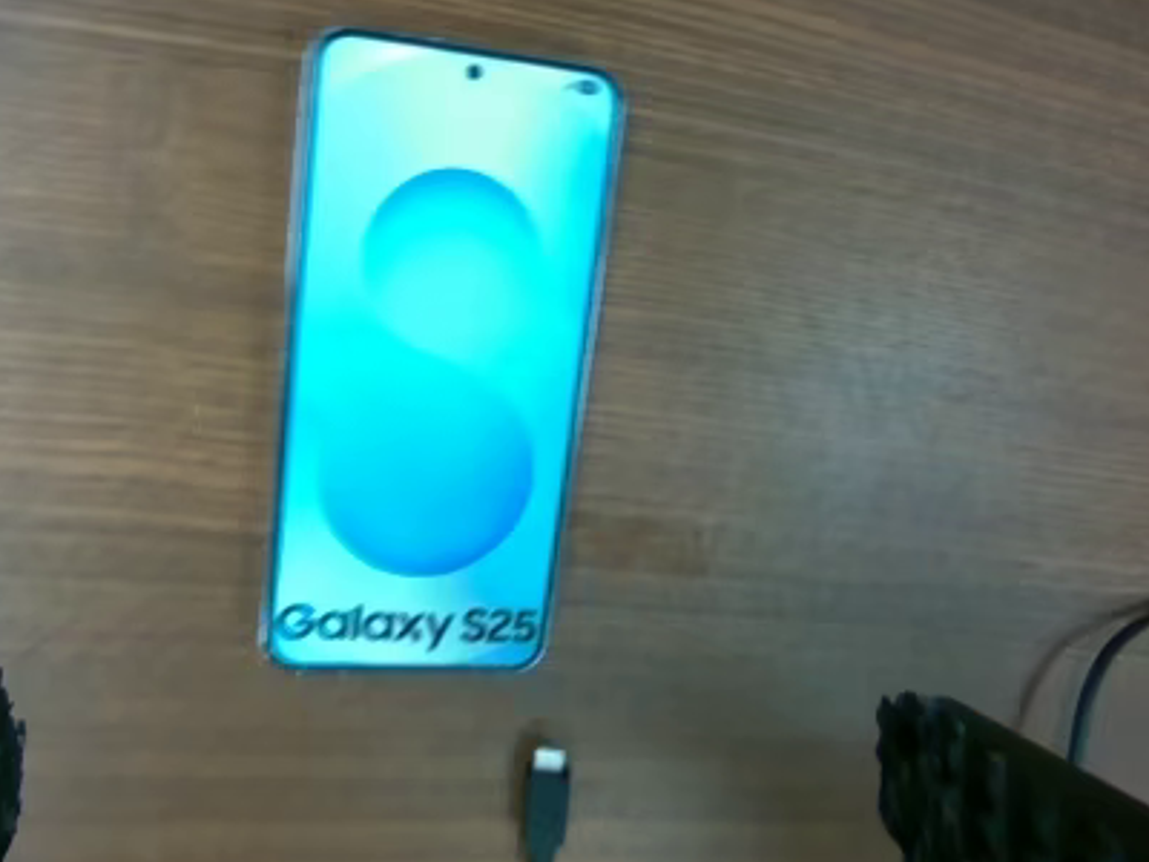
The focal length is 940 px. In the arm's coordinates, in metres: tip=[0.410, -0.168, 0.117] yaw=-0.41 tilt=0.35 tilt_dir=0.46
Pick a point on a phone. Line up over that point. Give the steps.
Phone: at (458, 136)
Where the gripper would land: (341, 455)
Gap right in the image: about 0.027 m
Gap up in the image: about 0.071 m
Image right, in the arm's axes = (cos(yaw), sin(yaw)) = (cos(-0.41), sin(-0.41)) = (0.917, -0.399)
Image up, in the arm's axes = (-sin(yaw), cos(yaw)) = (0.399, 0.917)
Move = gap right * image right + gap up * image up = 0.027 * (0.917, -0.399) + 0.071 * (0.399, 0.917) = (0.053, 0.054) m
Target = tip + move = (0.410, -0.168) + (0.053, 0.054) = (0.463, -0.114) m
Length of the move = sqrt(0.053^2 + 0.054^2) = 0.076 m
Already lined up (within 0.02 m)? 0.076 >= 0.02, so no
